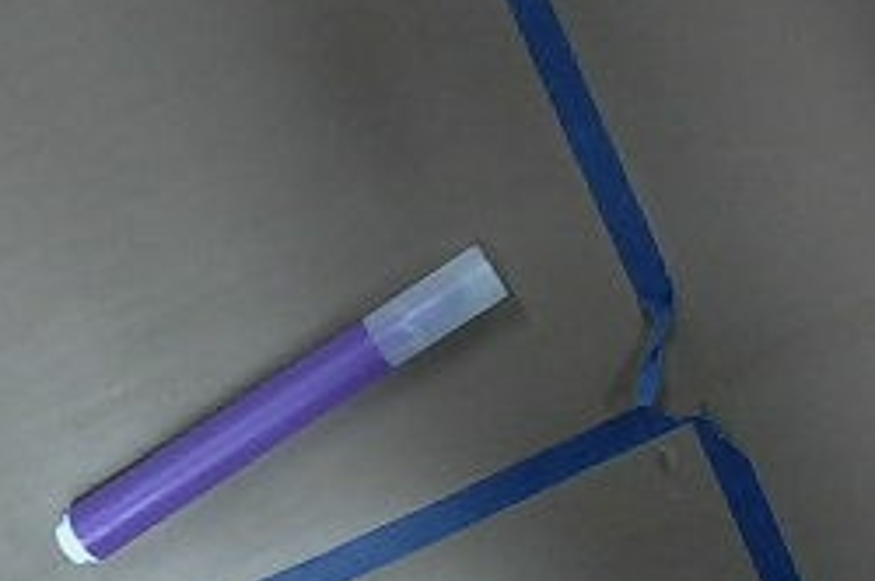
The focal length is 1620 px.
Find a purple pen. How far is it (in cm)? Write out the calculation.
Position in the image: (467, 285)
Opposite edges: (62, 548), (493, 268)
Apparent size = sqrt((493 - 62)^2 + (548 - 268)^2) = 514 px
Real size: about 13.3 cm
Depth = focal length * real size / apparent size = 1620 * 13.3 / 514 = 41.9 cm
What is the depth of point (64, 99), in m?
0.409
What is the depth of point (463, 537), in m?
0.433
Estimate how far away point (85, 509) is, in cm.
41.8
